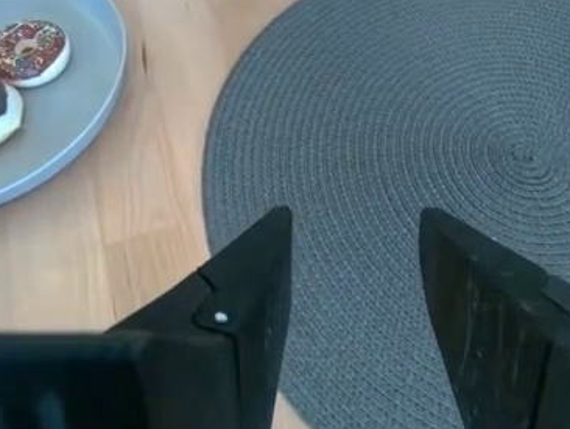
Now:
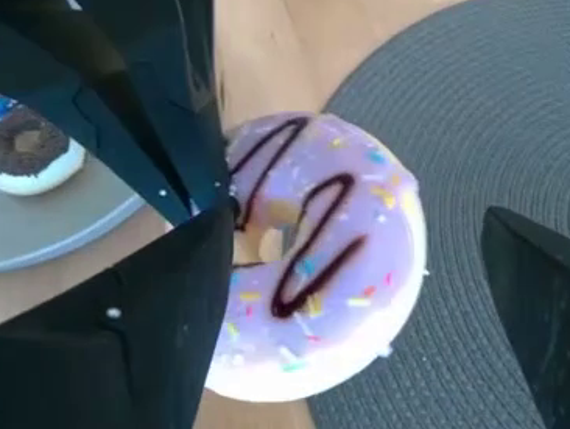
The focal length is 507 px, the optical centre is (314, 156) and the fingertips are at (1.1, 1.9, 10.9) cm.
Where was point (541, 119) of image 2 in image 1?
[415, 67]
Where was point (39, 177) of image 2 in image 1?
out of view
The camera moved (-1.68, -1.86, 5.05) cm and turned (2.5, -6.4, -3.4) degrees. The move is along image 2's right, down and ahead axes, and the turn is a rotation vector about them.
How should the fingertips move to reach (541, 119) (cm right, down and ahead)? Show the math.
Same point in image 1: (415, 67)
Lens distortion: small
Corrected for the turn = (415, 67) rotated by (-2.5, 6.4, 3.4) degrees = (479, 95)
Disparity in x = 479 − 541 = -62 px
Pixels from centre = 479 − 314 = 165 px
Depth = (focal length × move right − pixels from centre × move ahead) / disparity = (507 × (-1.68) − 165 × 5.05) / (-62) = (-851.76 − 833.25) / (-62) = -1685.01 / (-62) = 27.2 cm
Right of the camera = (x − centre x) × depth / focal length = (541 − 314) × 27.2 / 507 = 12.2 cm
Down from the camera = (y − centre y) × depth / focal length = (119 − 156) × 27.2 / 507 = -2.0 cm
Offset = (right, down, depth) − fingertips = (12.2, -2.0, 27.2) − (1.1, 1.9, 10.9) = (11.1, -3.9, 16.3) cm
Would the fingertips close on that exact spot? no
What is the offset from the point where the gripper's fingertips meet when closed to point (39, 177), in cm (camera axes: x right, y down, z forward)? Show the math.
Same point in image 1: out of view, so can't triangulate
Depth by eye ≈ 24.2 cm
Right of the camera = (x − centre x) × depth / focal length = (39 − 314) × 24.2 / 507 = -13.1 cm
Down from the camera = (y − centre y) × depth / focal length = (177 − 156) × 24.2 / 507 = 1.0 cm
Offset = (right, down, depth) − fingertips = (-13.1, 1.0, 24.2) − (1.1, 1.9, 10.9) = (-14.2, -0.9, 13.3) cm
Would the fingertips close on that exact spot? no
